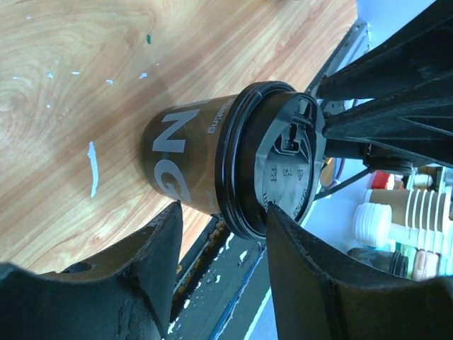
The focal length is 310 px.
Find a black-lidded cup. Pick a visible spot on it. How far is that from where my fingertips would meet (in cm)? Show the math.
Where the fingertips would meet: at (223, 208), depth: about 14.9 cm
Black-lidded cup: at (232, 148), depth: about 14.1 cm
Ahead = object depth - fingertip depth = 14.1 - 14.9 = -0.8 cm
Right of the fingertips: about 0.4 cm
Down from the fingertips: about -2.9 cm
Distance = sqrt(ahead^2 + right^2 + down^2) = sqrt((-0.8)^2 + 0.4^2 + (-2.9)^2) = 3.0 cm
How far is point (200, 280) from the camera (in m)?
0.28
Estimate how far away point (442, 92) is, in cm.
13.0
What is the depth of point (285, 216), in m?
0.12
